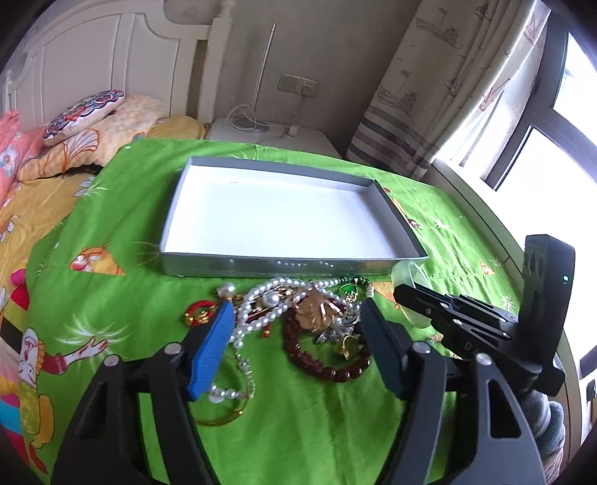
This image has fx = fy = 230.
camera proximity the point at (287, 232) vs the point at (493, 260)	The point at (287, 232)
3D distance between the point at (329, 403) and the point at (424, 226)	34.0 centimeters
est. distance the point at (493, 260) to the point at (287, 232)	47.9 centimeters
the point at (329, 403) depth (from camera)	14.4 centimeters
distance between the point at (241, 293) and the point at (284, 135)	81.2 centimeters
